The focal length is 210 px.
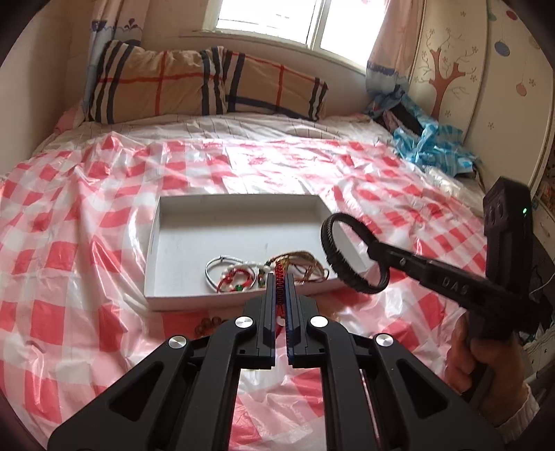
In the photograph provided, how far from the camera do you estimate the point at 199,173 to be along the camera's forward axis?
0.47m

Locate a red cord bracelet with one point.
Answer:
(279, 288)

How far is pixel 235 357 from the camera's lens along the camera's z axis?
6.1cm

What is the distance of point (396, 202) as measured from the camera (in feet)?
1.66

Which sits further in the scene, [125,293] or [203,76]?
[203,76]

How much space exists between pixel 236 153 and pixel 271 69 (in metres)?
0.64

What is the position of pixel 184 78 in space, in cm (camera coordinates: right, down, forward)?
(-38.2, -61.5, 67.6)

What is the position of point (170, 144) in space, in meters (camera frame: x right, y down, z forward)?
(-0.320, -0.247, 0.559)

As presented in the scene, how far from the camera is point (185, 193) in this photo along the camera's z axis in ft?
1.29

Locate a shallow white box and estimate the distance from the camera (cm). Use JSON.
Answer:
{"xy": [174, 222], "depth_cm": 31.9}

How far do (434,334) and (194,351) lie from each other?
0.33 m

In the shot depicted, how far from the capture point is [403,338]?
20.7 centimetres

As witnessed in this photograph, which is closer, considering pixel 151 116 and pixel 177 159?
pixel 177 159

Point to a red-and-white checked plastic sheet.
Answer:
(87,243)

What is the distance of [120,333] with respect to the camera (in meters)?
0.16

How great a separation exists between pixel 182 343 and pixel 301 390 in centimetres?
16.5

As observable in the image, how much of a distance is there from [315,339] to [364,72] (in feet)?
5.39

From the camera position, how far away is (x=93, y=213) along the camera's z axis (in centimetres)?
27.6

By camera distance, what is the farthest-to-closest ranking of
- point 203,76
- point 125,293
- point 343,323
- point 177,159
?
point 203,76
point 177,159
point 343,323
point 125,293

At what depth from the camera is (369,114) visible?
4.105ft
